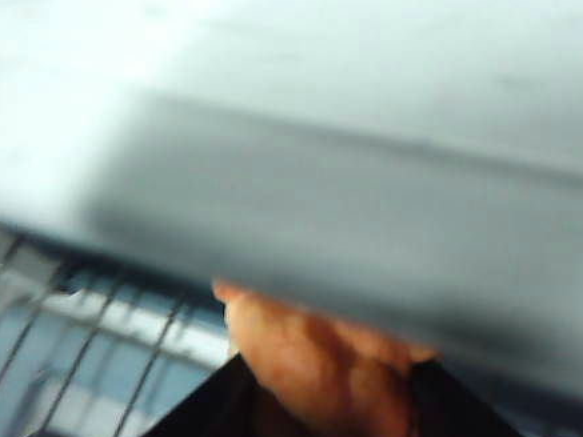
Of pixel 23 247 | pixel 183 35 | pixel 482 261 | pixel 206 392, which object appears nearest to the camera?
pixel 183 35

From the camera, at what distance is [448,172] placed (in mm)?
74

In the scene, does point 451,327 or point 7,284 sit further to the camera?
point 7,284

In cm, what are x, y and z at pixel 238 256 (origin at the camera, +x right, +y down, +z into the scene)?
(-0.9, 0.6, 9.9)

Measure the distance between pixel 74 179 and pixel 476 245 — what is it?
2.62 inches

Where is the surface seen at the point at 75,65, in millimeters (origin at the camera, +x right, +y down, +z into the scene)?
(-30, -22, 87)

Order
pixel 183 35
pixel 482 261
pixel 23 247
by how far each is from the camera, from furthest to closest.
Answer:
pixel 23 247 → pixel 482 261 → pixel 183 35

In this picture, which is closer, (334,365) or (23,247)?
(334,365)

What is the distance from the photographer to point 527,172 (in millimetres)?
69

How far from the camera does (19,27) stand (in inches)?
3.43

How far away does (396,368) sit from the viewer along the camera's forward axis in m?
0.098

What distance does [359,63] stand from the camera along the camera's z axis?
0.054 m

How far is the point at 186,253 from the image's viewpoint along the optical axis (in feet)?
0.339

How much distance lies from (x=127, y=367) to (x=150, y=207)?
17.9 centimetres

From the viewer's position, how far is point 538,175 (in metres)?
0.068

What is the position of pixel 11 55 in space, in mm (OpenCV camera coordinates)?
(-41, -24, 92)

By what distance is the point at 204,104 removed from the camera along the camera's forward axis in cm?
6.5

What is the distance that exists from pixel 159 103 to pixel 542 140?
0.137ft

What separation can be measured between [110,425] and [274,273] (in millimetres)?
183

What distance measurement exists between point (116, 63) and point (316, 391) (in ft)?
0.185

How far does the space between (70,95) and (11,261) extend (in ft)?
0.470

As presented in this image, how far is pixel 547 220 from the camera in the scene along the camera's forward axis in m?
0.071
